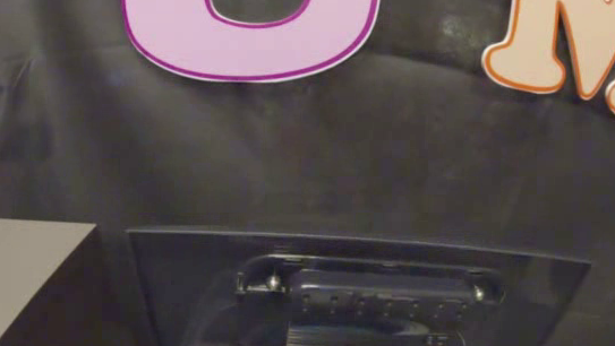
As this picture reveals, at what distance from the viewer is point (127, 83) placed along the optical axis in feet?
1.262

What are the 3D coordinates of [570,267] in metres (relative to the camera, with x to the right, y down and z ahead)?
(0.207, 0.070, 0.229)

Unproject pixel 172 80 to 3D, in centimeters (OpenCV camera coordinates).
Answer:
(-14.4, -12.3, 38.2)

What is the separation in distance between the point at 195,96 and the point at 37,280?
0.279 metres

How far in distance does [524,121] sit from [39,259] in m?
0.469

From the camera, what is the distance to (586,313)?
0.504 metres

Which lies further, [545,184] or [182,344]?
[545,184]

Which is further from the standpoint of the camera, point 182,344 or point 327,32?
point 327,32

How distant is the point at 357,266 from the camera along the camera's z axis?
0.771 ft

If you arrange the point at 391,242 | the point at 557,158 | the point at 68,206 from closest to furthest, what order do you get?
the point at 391,242
the point at 557,158
the point at 68,206

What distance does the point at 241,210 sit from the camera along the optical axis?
450 millimetres

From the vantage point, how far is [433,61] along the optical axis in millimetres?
345

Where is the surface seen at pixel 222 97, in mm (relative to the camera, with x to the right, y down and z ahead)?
(-89, -96, 388)

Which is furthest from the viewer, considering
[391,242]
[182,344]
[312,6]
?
[312,6]

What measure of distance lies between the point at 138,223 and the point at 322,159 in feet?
0.887

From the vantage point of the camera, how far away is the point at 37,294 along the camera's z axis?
6.14 inches

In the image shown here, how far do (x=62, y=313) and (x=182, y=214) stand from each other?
28.7 cm

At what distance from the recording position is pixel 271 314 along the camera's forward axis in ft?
0.845

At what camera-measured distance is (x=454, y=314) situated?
246mm

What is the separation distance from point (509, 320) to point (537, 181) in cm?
22.9

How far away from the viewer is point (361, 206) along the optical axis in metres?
0.435

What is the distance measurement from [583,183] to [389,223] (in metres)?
0.279

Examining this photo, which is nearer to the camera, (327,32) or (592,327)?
(327,32)
